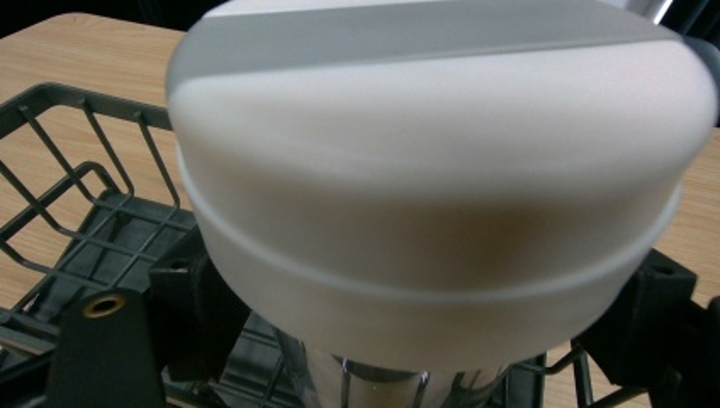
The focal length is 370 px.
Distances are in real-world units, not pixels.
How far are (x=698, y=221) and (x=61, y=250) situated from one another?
416 mm

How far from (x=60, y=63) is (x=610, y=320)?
49.2cm

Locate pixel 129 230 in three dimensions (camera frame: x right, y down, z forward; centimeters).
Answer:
(-11.8, 1.4, 18.8)

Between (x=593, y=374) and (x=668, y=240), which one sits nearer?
(x=593, y=374)

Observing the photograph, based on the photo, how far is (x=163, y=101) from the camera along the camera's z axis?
334 mm

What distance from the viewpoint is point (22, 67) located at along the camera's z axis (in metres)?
0.364

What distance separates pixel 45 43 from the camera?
39.9 cm

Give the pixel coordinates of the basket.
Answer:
(75, 194)

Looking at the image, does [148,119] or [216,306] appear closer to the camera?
[216,306]

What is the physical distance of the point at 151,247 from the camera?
18.5 centimetres

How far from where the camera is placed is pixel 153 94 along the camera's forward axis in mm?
341

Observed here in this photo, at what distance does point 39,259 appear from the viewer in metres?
0.214

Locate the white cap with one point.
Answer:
[442,170]

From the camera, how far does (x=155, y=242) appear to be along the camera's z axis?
186mm

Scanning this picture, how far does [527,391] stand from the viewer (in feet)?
0.502

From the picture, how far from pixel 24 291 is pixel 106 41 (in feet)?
1.064

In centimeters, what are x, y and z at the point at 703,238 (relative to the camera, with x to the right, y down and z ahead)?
(23.0, 2.4, 24.5)

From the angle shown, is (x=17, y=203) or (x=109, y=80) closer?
(x=17, y=203)

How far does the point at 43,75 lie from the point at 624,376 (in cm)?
48.2
